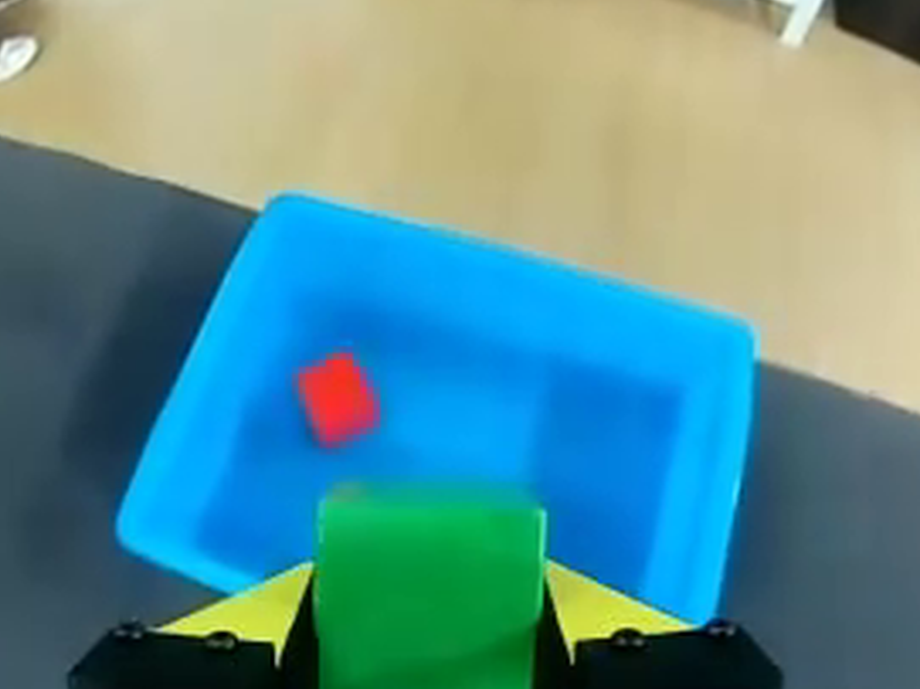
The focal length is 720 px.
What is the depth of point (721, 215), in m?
1.294
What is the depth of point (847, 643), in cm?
29.8
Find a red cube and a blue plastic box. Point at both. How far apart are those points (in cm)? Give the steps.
Red cube: at (334, 398), depth ≈ 31.5 cm
Blue plastic box: at (191, 436), depth ≈ 27.8 cm
Offset in the image plane ≈ 5.5 cm
Depth offset = 31.5 - 27.8 = 3.7 cm
Straight-line distance = sqrt(offset in the image plane^2 + depth offset^2) = sqrt(5.5^2 + 3.7^2) = 6.6 cm
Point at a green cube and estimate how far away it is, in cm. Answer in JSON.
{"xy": [429, 599], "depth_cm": 9.6}
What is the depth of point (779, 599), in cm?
31.0
